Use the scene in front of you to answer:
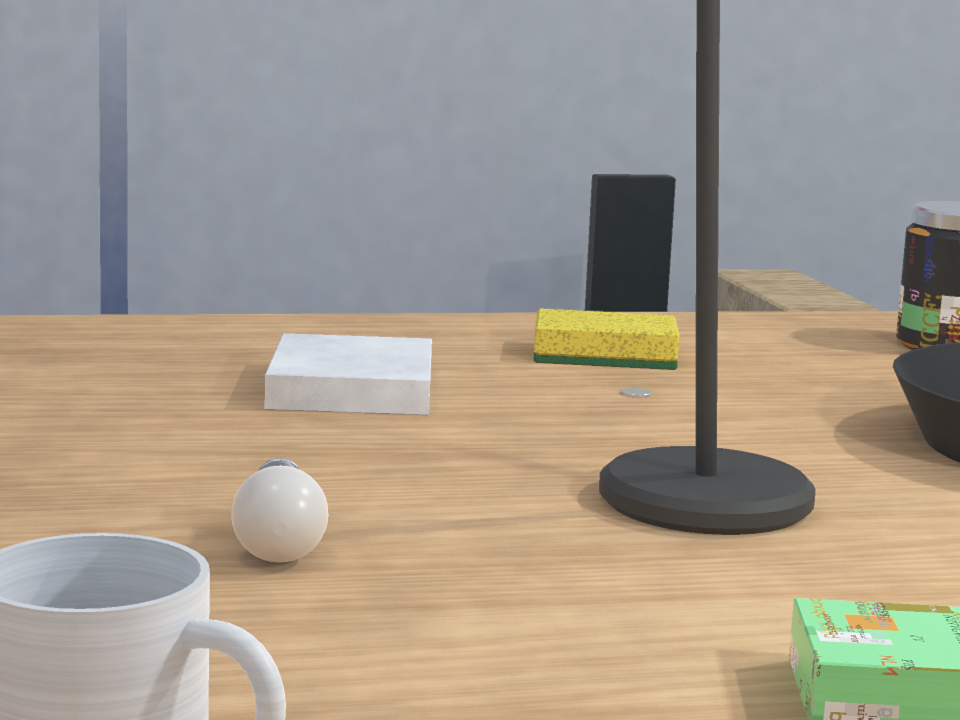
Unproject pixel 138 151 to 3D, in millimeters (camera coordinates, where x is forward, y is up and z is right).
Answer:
(4548, 527, -863)

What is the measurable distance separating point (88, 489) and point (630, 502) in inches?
11.62

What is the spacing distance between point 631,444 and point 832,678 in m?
0.422

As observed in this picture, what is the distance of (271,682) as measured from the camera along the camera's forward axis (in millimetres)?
596

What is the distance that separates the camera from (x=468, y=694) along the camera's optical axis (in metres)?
0.732

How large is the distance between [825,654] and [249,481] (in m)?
0.299

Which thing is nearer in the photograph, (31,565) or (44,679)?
(44,679)

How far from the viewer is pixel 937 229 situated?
4.584ft

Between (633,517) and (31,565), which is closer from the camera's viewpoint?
(31,565)

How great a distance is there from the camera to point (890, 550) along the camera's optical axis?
936 millimetres

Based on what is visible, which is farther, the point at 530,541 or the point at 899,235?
the point at 899,235

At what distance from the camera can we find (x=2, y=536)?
900mm

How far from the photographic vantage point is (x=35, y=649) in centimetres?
58.7

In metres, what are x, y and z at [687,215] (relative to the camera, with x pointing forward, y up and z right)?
(4.409, 0.354, 0.509)

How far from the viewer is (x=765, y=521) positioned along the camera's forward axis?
94.9 centimetres

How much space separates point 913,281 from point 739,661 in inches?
27.70

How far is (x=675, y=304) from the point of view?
4460mm
